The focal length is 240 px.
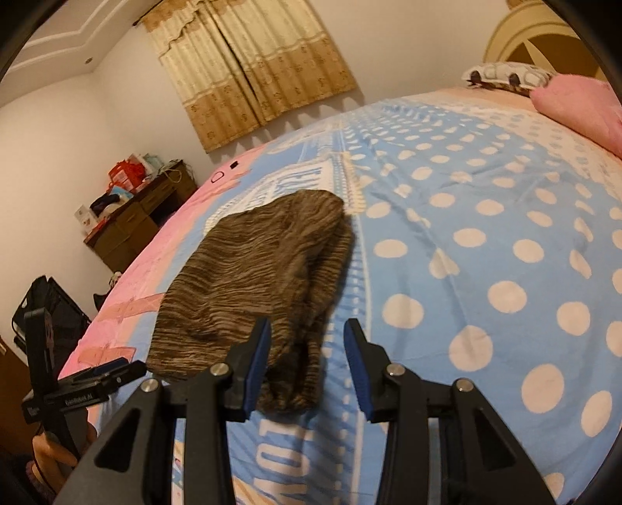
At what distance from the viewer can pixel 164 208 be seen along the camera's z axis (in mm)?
1946

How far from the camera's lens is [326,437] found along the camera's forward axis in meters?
0.11

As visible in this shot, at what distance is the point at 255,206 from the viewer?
44.1 centimetres

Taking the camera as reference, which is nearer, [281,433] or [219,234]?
[281,433]

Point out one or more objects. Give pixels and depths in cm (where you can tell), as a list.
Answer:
- knit (256, 279): 21.3 cm
- blanket (486, 272): 14.1 cm
- pink pillow (579, 105)
- desk (144, 217): 154.2 cm

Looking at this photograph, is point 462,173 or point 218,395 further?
point 462,173

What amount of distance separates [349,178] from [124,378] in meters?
0.41

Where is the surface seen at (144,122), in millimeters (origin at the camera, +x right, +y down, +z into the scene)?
(-1716, -1536, 1774)

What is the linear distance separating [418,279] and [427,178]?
0.566ft

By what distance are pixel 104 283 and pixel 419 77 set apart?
10.590 feet

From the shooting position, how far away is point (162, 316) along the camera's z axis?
21.9cm

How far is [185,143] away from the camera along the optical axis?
1.98 metres

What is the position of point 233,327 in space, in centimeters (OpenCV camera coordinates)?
(-5.5, 4.8, 17.6)

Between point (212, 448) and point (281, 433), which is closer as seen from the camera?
point (212, 448)

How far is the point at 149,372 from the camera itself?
0.20 m

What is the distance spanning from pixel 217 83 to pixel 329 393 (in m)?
2.35

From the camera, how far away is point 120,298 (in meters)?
0.43

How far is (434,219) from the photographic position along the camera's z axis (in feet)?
0.68
